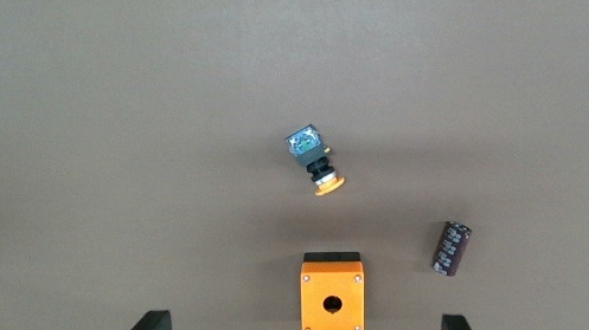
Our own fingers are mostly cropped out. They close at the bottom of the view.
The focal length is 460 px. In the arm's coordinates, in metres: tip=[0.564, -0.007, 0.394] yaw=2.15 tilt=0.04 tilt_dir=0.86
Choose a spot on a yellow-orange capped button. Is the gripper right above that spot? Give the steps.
Yellow-orange capped button: at (317, 161)
Spot straight below the gripper: (324, 161)
Gap right in the picture ≈ -0.009 m
Gap up in the picture ≈ 0.000 m
Picture right, in the arm's axes = (cos(yaw), sin(yaw)) = (cos(2.15), sin(2.15)) = (-0.547, 0.837)
Picture up, in the arm's axes = (-sin(yaw), cos(yaw)) = (-0.837, -0.547)
Move = gap right * picture right + gap up * picture up = -0.009 * (-0.547, 0.837) + 0.000 * (-0.837, -0.547) = (0.005, -0.008) m
New position = tip + move = (0.564, -0.007) + (0.005, -0.008) = (0.569, -0.015) m
Length of the move = sqrt(0.005^2 + (-0.008)^2) = 0.009 m
Lined up (within 0.02 m)? 0.009 < 0.02, so yes
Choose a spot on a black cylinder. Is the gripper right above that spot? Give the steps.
Black cylinder: at (452, 247)
Spot straight below the gripper: (324, 161)
Gap right in the picture ≈ 0.152 m
Gap up in the picture ≈ -0.108 m
Picture right, in the arm's axes = (cos(yaw), sin(yaw)) = (cos(2.15), sin(2.15)) = (-0.547, 0.837)
Picture up, in the arm's axes = (-sin(yaw), cos(yaw)) = (-0.837, -0.547)
Move = gap right * picture right + gap up * picture up = 0.152 * (-0.547, 0.837) + (-0.108) * (-0.837, -0.547) = (0.007, 0.186) m
New position = tip + move = (0.564, -0.007) + (0.007, 0.186) = (0.571, 0.179) m
Length of the move = sqrt(0.007^2 + 0.186^2) = 0.186 m
Lined up (within 0.02 m)? 0.186 >= 0.02, so no
